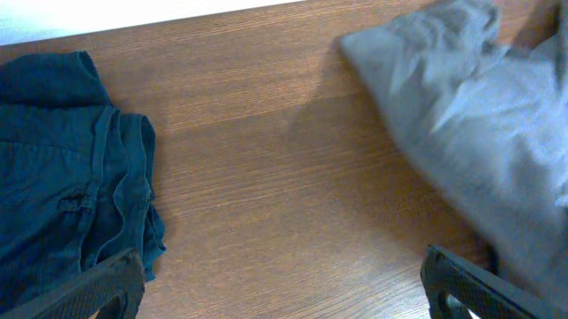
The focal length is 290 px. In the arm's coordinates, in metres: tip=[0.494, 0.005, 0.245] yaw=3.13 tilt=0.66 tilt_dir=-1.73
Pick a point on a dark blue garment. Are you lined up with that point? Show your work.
Dark blue garment: at (54, 177)
Going straight down, the gripper lands at: (258, 230)
Offset right in the image ≈ -0.211 m
Offset up in the image ≈ 0.050 m
Image right, in the arm's axes = (cos(yaw), sin(yaw)) = (cos(3.13), sin(3.13)) = (-1.000, 0.012)
Image up, in the arm's axes = (-sin(yaw), cos(yaw)) = (-0.012, -1.000)
Move = offset right × image right + offset up × image up = -0.211 × (-1.000, 0.012) + 0.050 × (-0.012, -1.000) = (0.210, -0.053) m
Goal = tip + move = (0.494, 0.005) + (0.210, -0.053) = (0.704, -0.048) m
Length of the move = √(0.210² + (-0.053)²) = 0.217 m
Lined up (within 0.02 m)? 0.217 ≥ 0.02, so no
